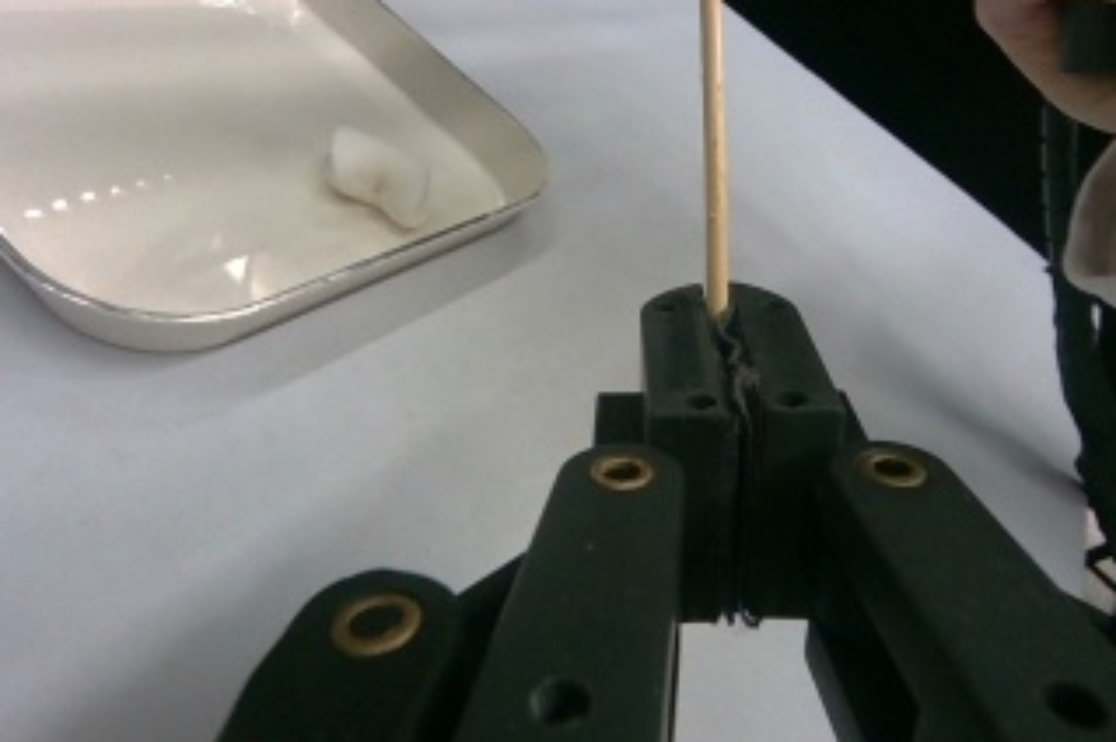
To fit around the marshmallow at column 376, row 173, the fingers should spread 3.2 cm.
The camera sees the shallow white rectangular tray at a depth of 21.9 cm.
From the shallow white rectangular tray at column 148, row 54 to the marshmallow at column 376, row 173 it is 7.1 cm.
